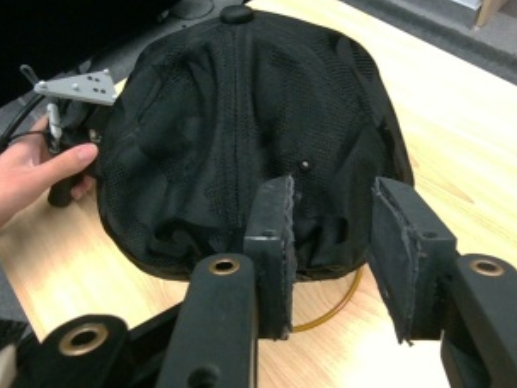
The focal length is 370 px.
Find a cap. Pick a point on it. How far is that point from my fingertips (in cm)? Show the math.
Where the fingertips would meet: pixel (329, 205), depth: about 11.2 cm
Cap: pixel (249, 133), depth: about 15.9 cm
Ahead = object depth - fingertip depth = 15.9 - 11.2 = 4.7 cm
Right of the fingertips: about -3.1 cm
Down from the fingertips: about -2.8 cm
Straight-line distance = sqrt(ahead^2 + right^2 + down^2) = sqrt(4.7^2 + (-3.1)^2 + (-2.8)^2) = 6.3 cm
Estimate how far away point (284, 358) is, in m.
0.334
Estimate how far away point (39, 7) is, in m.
1.229
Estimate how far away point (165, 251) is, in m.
0.178
